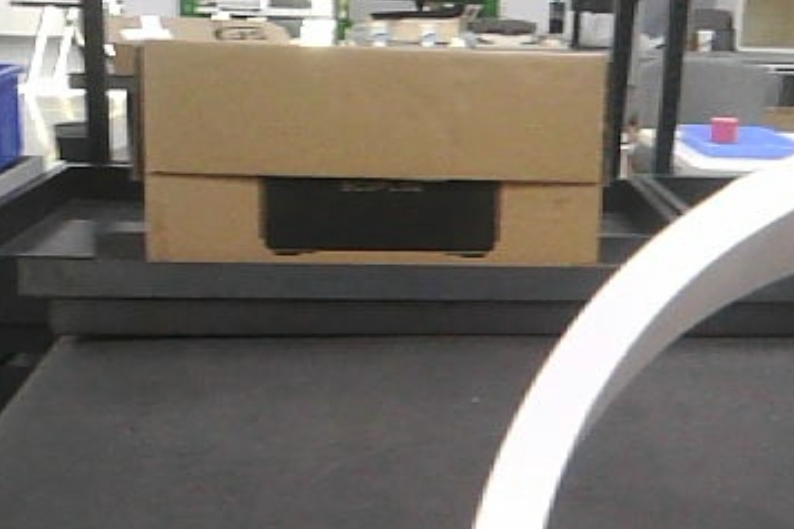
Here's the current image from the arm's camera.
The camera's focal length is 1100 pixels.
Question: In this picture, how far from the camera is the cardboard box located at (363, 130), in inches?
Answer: 43.9 inches

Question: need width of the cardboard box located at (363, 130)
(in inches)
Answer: 8.5 inches

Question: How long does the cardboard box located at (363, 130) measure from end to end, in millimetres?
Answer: 458 millimetres

